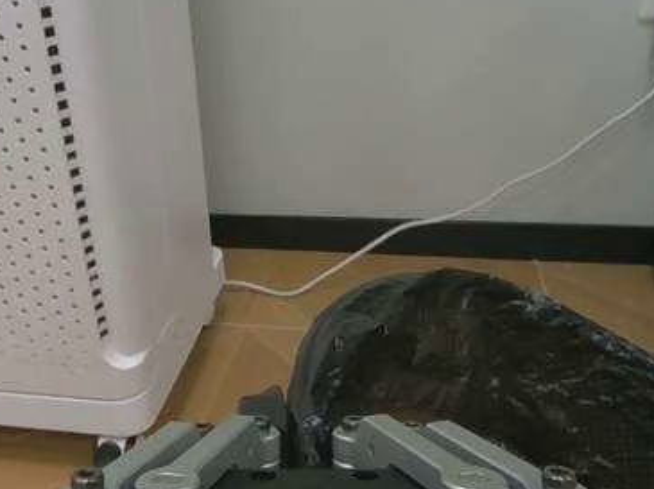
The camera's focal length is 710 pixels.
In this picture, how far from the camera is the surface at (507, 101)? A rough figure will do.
40 in
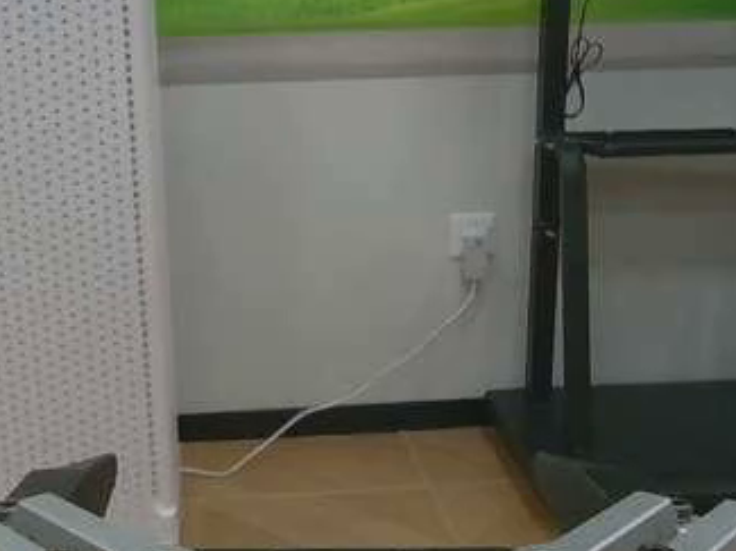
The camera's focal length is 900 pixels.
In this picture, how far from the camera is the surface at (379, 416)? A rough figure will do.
70 in
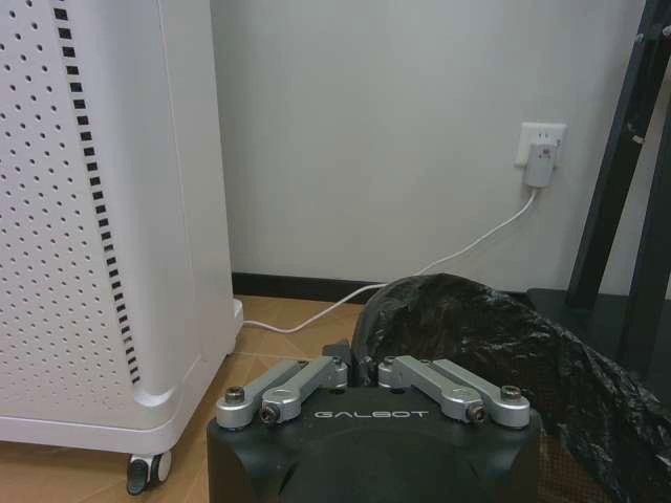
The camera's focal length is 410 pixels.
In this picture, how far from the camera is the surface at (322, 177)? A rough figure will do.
35 in
